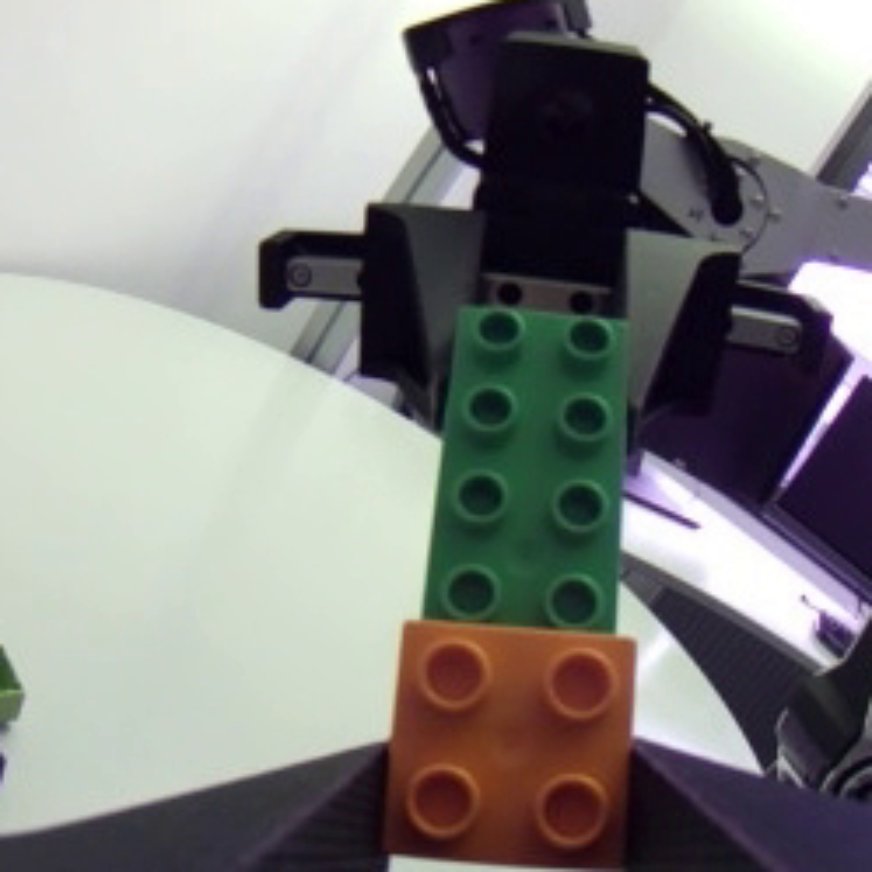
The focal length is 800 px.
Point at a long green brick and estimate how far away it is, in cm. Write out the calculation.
Position in the image: (523, 548)
Edge pixels: (443, 461), (618, 477)
Size in pixels = sqrt((618 - 443)^2 + (477 - 461)^2) = 176 px
Actual size: about 2.8 cm
Depth = focal length * actual size / size in pixels = 800 * 2.8 / 176 = 12.7 cm
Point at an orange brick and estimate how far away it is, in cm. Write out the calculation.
Position in the image: (509, 740)
Edge pixels: (501, 863), (519, 629)
Size in pixels = sqrt((519 - 501)^2 + (863 - 629)^2) = 235 px
Actual size: about 3.3 cm
Depth = focal length * actual size / size in pixels = 800 * 3.3 / 235 = 11.2 cm
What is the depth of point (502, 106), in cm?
20.0
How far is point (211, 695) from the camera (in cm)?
41.0
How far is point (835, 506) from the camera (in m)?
1.748
